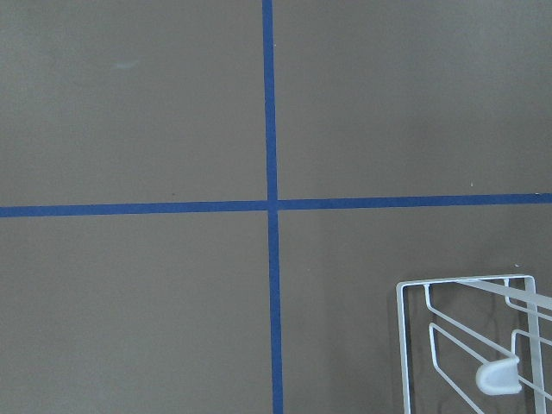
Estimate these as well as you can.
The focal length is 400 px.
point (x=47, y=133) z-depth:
15.6 in.
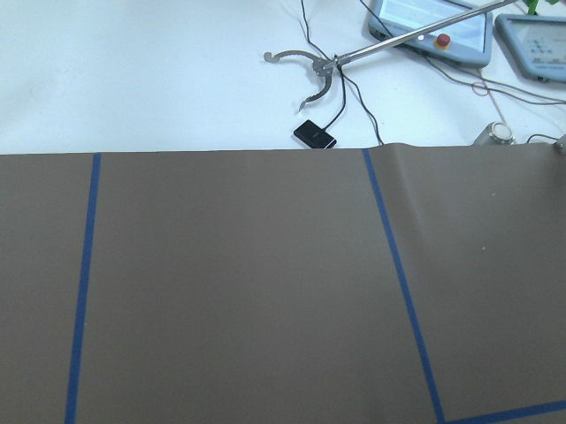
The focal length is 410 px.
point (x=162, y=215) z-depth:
21.6 in.
